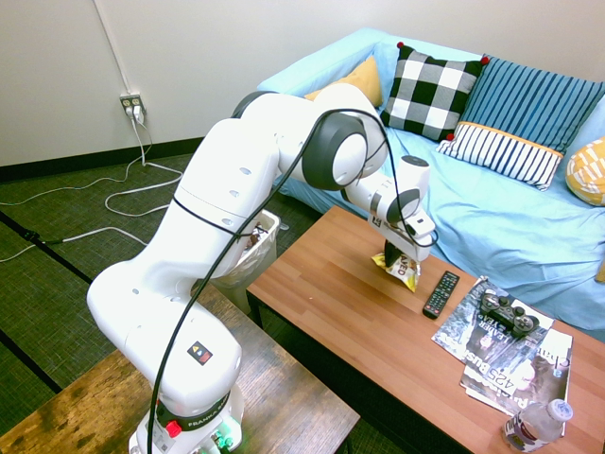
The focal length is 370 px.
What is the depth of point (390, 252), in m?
1.04
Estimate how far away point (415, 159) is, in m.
0.86
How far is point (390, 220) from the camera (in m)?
0.84
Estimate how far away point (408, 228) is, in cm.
91.4
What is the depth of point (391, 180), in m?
0.83
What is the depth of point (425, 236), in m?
0.92
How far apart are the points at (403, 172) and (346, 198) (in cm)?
14.5
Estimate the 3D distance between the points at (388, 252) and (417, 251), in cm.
12.9
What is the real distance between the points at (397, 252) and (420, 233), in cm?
13.1
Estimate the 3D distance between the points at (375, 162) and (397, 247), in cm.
43.5
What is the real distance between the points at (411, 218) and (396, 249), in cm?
12.7
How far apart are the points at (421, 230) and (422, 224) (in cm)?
1.9
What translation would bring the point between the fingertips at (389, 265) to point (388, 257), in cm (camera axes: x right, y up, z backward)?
-1.0, 2.4, 2.0
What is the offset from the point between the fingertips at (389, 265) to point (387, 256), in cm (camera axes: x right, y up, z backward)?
-1.2, 2.6, 1.7
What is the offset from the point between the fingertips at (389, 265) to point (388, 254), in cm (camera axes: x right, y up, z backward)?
-1.1, 3.2, 2.4
